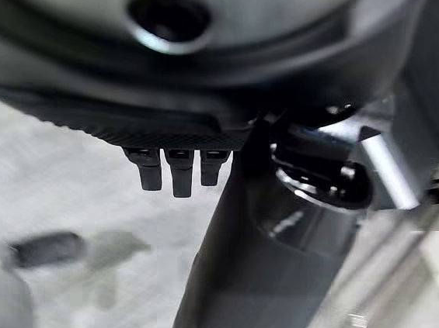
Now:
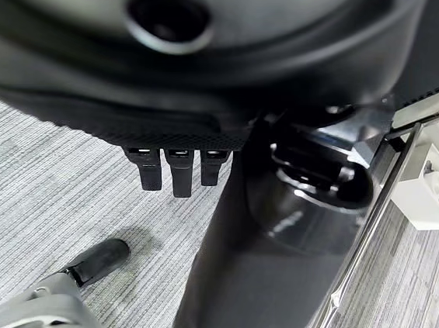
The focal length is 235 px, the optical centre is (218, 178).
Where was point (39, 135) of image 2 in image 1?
hidden
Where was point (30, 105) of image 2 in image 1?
on the gripper
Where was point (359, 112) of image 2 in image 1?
on the gripper
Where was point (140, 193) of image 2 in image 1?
hidden
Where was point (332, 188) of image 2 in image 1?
on the gripper
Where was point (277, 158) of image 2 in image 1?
on the gripper
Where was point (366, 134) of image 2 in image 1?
on the gripper
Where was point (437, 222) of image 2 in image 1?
out of view
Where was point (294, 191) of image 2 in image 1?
moved
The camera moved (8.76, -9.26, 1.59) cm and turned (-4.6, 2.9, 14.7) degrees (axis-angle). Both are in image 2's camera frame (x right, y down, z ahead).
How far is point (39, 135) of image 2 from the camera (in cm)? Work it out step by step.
Match in image 1: hidden, so can't triangulate
Depth by eye ≈ 55.3 cm
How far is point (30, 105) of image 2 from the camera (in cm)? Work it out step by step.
Match in image 1: it moves with the camera, so can't triangulate
Depth by eye ≈ 6.0 cm
